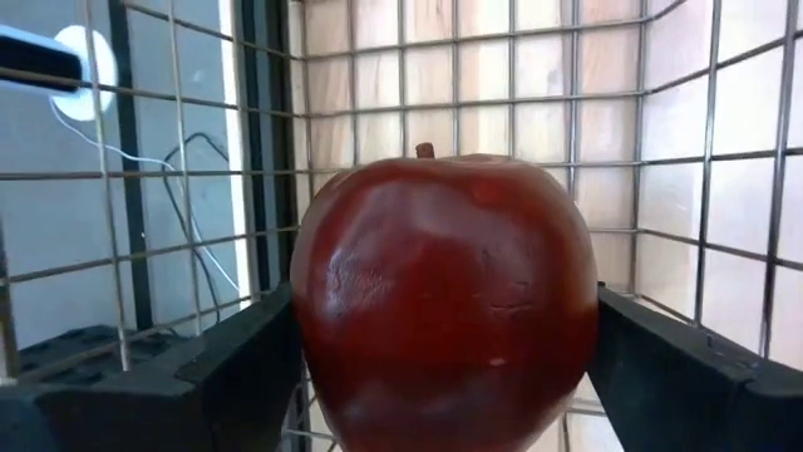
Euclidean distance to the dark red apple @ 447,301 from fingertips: 4 cm
